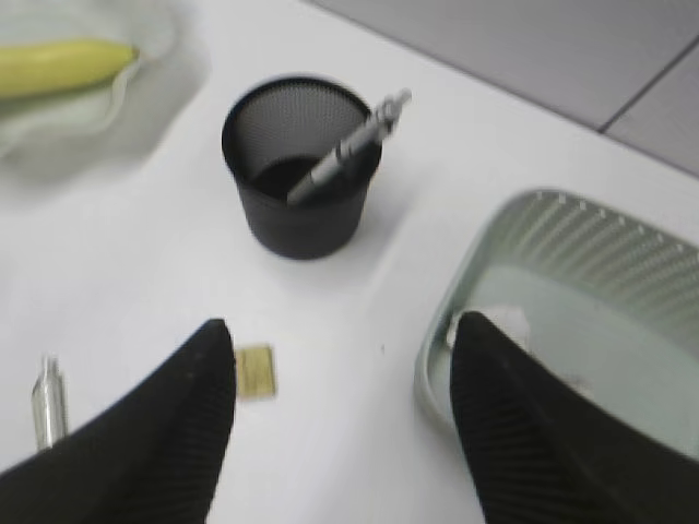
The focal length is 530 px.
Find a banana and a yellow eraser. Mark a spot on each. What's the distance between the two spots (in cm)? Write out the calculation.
Banana: pixel (69, 64), depth ≈ 36.4 cm
Yellow eraser: pixel (256, 381), depth ≈ 31.6 cm
Gap in the image plane ≈ 24.2 cm
Depth gap = 36.4 − 31.6 = 4.8 cm
Straight-line distance = √(gap in the image plane² + depth gap²) = √(24.2² + 4.8²) = 24.7 cm
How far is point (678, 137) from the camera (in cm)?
38.1
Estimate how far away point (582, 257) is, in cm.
32.8
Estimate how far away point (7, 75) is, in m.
0.35
